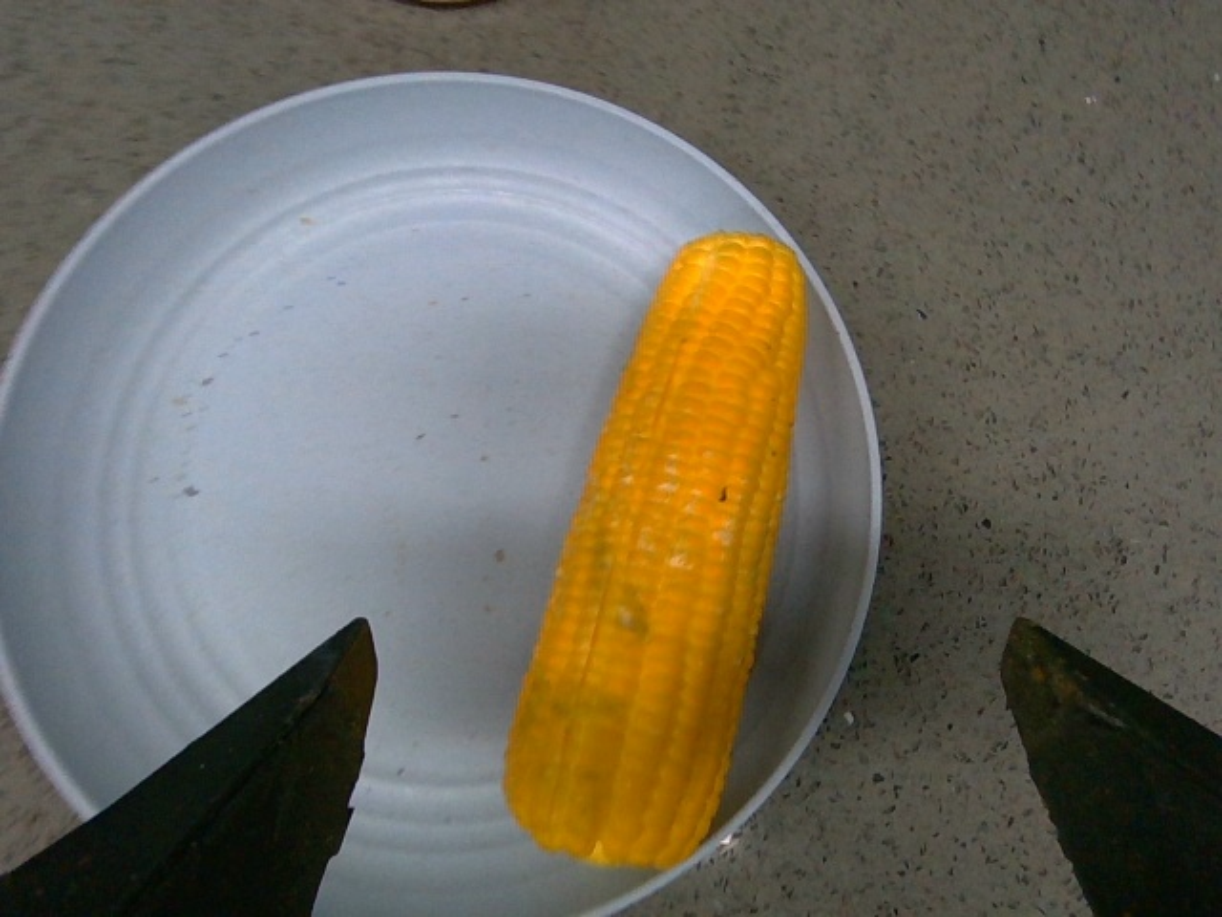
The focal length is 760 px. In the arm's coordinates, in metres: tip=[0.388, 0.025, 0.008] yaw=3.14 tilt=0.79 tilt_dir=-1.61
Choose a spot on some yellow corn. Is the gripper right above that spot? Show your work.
Yellow corn: pixel (669, 545)
Spot straight below the gripper: (635, 650)
Error right in the picture ≈ 0.007 m
Error up in the picture ≈ 0.022 m
Picture right, in the arm's axes = (cos(yaw), sin(yaw)) = (cos(3.14), sin(3.14)) = (-1.000, 0.002)
Picture up, in the arm's axes = (-sin(yaw), cos(yaw)) = (-0.002, -1.000)
Move = error right · picture right + error up · picture up = 0.007 · (-1.000, 0.002) + 0.022 · (-0.002, -1.000) = (-0.007, -0.022) m
Target = tip + move = (0.388, 0.025) + (-0.007, -0.022) = (0.381, 0.003) m
Length of the move = √((-0.007)² + (-0.022)²) = 0.023 m
Lined up (within 0.02 m)? 0.023 ≥ 0.02, so no
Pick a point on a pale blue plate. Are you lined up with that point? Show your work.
Pale blue plate: pixel (289, 440)
Spot straight below the gripper: (635, 650)
Error right in the picture ≈ -0.094 m
Error up in the picture ≈ 0.056 m
Picture right, in the arm's axes = (cos(yaw), sin(yaw)) = (cos(3.14), sin(3.14)) = (-1.000, 0.002)
Picture up, in the arm's axes = (-sin(yaw), cos(yaw)) = (-0.002, -1.000)
Move = error right · picture right + error up · picture up = -0.094 · (-1.000, 0.002) + 0.056 · (-0.002, -1.000) = (0.094, -0.056) m
Target = tip + move = (0.388, 0.025) + (0.094, -0.056) = (0.482, -0.031) m
Length of the move = √(0.094² + (-0.056)²) = 0.109 m
Lined up (within 0.02 m)? 0.109 ≥ 0.02, so no
